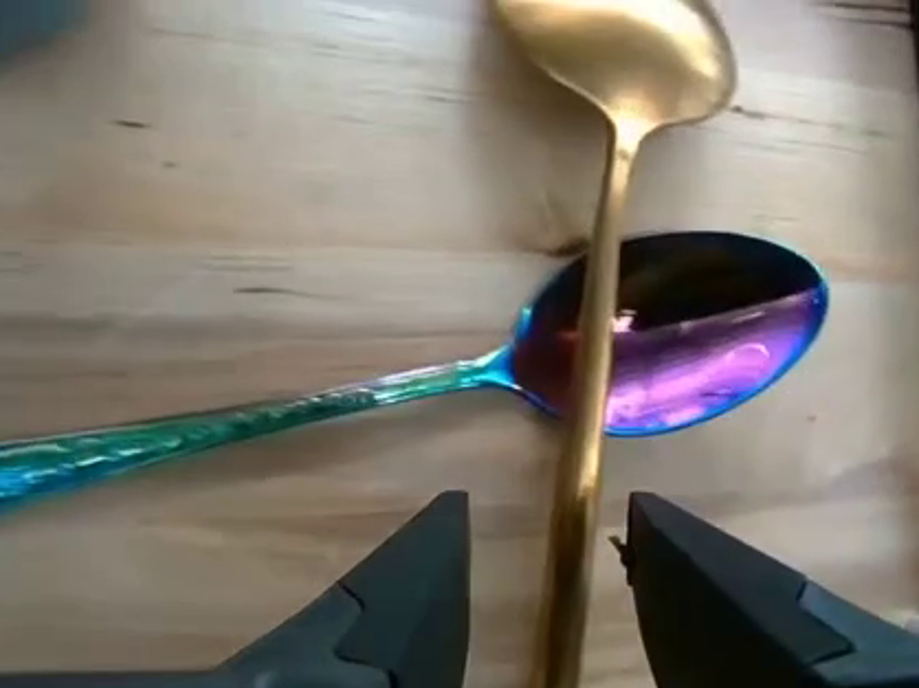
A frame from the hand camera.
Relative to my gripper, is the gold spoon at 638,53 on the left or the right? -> right
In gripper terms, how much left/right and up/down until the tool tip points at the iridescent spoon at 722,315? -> 0.026 metres to the right, 0.027 metres up
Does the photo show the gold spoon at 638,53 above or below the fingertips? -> above
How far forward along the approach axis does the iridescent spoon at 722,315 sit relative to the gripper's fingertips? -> 0.016 metres
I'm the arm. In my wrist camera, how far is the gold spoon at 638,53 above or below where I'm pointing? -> 0.068 metres up
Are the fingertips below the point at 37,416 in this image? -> yes
